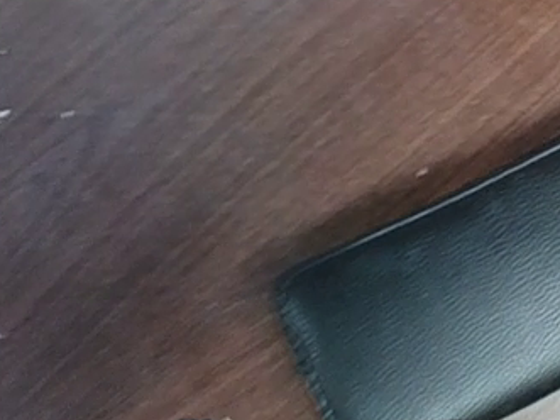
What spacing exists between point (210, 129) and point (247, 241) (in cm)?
6.5

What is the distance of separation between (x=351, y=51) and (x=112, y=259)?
0.569ft

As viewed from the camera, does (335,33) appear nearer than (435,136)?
No

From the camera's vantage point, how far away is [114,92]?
1.067ft

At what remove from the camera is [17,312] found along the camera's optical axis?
0.32m

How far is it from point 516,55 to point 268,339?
19.6 cm

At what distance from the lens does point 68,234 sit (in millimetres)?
316

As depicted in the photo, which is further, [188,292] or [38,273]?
[38,273]

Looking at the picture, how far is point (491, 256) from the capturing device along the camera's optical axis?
0.762ft

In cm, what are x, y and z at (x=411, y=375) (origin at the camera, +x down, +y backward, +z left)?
(7.1, -23.3, -5.5)

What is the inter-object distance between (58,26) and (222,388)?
9.84 inches

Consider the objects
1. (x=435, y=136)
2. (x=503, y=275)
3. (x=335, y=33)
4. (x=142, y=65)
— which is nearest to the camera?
(x=503, y=275)

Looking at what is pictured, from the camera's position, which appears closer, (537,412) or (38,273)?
(537,412)

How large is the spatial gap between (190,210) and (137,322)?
6.7 cm

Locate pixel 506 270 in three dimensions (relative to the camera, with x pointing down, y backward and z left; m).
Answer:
(0.027, -0.230, -0.096)

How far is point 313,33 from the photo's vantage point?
0.995 ft

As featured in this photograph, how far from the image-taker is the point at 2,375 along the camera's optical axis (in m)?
0.31

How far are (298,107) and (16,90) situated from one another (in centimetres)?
19.2

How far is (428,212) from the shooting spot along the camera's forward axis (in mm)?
241

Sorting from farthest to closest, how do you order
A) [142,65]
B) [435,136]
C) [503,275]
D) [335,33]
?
[142,65], [335,33], [435,136], [503,275]

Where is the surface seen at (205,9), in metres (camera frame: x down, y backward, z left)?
(-0.118, -0.321, 0.045)

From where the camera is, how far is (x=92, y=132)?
32.4 centimetres

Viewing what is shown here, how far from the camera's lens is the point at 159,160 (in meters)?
0.31
